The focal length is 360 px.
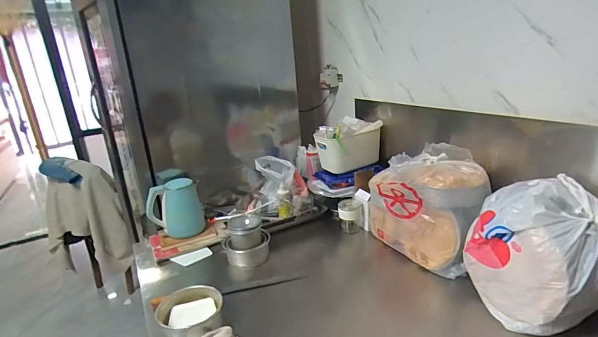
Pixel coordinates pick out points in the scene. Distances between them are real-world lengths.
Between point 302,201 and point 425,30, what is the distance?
751 mm

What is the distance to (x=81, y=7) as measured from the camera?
1432 mm

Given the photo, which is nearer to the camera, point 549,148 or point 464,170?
point 549,148

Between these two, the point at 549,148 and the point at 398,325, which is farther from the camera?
the point at 398,325

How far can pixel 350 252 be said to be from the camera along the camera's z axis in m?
1.37

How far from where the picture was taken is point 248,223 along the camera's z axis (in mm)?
1206

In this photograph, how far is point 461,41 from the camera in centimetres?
104.8

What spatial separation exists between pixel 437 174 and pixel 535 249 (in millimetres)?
314

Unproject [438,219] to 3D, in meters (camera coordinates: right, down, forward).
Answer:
(0.399, 0.146, 1.022)

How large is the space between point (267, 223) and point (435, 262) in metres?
0.60

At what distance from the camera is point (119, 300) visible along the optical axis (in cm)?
241.8

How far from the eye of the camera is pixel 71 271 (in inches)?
91.48

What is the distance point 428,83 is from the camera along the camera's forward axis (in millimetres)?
1183

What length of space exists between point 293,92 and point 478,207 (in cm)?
88.5

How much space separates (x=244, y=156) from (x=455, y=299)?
1030 mm

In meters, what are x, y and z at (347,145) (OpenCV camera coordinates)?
(0.181, -0.087, 1.329)

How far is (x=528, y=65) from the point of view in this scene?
90.7cm

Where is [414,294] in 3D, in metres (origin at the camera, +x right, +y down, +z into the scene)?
(0.356, 0.388, 1.102)

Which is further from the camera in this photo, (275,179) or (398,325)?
(275,179)

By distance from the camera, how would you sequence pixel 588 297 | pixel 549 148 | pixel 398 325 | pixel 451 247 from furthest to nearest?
pixel 398 325
pixel 451 247
pixel 549 148
pixel 588 297

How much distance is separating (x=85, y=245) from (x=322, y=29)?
6.184ft

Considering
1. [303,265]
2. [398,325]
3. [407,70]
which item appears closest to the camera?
[398,325]

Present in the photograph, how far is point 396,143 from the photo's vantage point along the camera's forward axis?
1.44 metres
